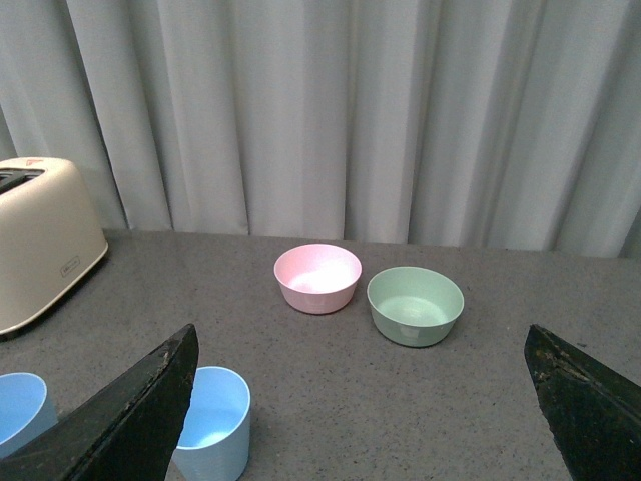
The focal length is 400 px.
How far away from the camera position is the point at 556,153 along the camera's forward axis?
2.016ft

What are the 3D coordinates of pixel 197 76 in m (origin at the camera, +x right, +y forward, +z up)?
(-0.177, 0.569, 0.242)

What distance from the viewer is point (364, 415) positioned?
1.305 ft

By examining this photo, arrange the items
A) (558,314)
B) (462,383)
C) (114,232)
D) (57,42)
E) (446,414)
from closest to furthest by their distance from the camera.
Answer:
(446,414) → (462,383) → (558,314) → (57,42) → (114,232)

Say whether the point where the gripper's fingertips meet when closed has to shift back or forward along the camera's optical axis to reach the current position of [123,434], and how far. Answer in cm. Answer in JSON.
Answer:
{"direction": "back", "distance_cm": 3.2}

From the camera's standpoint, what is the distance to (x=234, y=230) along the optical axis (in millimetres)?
717

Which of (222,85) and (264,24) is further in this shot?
(222,85)

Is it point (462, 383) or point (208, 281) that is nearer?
point (462, 383)

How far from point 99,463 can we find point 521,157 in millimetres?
705

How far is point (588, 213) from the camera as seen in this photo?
680 millimetres

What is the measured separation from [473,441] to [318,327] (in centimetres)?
21.5

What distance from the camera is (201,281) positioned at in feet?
1.963

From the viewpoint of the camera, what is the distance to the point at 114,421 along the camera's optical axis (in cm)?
6.7

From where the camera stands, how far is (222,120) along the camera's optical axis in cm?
60.6

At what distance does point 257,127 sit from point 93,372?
1.319ft

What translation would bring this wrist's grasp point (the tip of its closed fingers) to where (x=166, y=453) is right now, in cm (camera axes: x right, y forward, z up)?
(-4.1, -1.6, -2.2)

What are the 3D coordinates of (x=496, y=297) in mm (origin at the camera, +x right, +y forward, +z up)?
(247, 561, -73)

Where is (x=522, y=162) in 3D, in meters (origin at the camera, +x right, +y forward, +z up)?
(0.327, 0.646, 0.134)

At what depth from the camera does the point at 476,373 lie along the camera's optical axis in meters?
0.442

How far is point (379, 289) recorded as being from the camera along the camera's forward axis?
53.0 centimetres

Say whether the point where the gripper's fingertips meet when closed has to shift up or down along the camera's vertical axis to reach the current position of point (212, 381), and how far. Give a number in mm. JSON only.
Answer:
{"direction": "down", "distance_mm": 98}

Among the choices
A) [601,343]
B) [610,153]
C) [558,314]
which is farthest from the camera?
[610,153]

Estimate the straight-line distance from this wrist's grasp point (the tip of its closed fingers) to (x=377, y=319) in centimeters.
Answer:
39.0

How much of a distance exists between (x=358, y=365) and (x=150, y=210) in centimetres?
47.3

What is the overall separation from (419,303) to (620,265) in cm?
35.7

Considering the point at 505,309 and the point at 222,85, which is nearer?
the point at 505,309

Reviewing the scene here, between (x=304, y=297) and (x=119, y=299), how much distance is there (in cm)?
27.2
